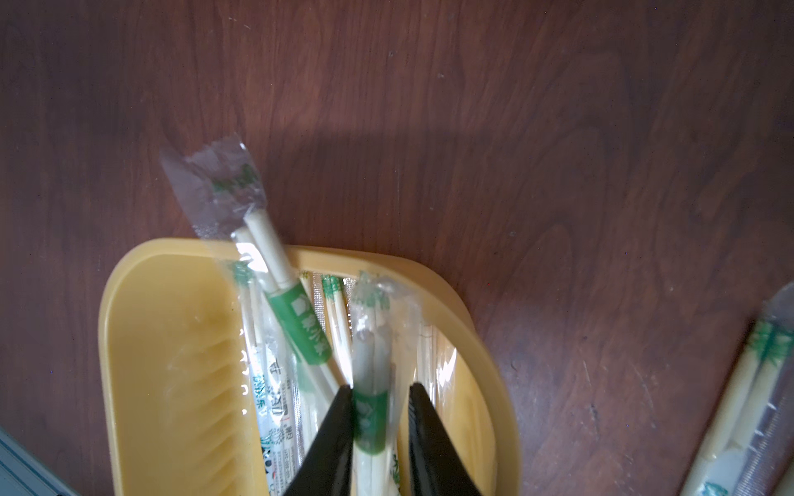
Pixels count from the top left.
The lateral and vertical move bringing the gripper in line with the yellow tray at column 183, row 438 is 0.107 m left and 0.061 m down.
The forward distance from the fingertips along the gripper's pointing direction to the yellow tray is 0.024 m.
